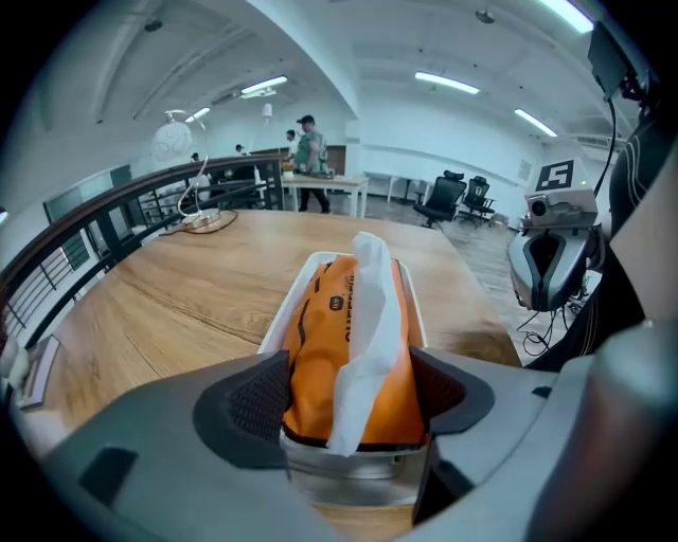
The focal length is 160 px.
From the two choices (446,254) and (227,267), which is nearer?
(227,267)

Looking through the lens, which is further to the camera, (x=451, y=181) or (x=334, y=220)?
(x=451, y=181)

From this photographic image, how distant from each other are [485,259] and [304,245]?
300.5cm

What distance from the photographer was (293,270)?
281 millimetres

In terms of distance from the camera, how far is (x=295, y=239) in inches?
14.83

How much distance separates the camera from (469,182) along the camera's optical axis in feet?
10.667

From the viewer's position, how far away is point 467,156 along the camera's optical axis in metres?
3.302

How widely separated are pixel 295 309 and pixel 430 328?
0.581ft

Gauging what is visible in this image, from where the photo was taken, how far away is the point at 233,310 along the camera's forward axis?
7.81 inches

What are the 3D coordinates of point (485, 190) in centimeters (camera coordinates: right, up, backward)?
(354.5, 207.0, -300.1)

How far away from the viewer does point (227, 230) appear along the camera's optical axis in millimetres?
416

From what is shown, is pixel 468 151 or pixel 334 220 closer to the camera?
pixel 334 220

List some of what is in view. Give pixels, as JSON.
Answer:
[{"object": "railing", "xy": [85, 229]}]

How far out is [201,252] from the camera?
0.313m

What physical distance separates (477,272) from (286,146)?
580.3 centimetres

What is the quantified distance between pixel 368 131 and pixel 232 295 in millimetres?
5242

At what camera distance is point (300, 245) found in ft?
1.173

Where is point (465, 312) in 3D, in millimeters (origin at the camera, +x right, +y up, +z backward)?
(196, -67, -221)
